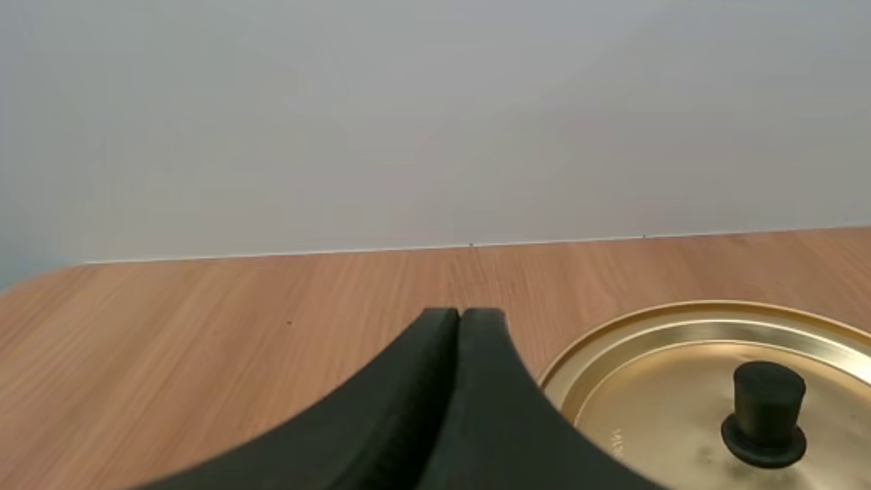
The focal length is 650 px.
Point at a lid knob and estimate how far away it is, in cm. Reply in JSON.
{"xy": [763, 437], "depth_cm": 20.4}
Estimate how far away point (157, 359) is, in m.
0.392
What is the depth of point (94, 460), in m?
0.318
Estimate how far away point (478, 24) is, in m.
0.444
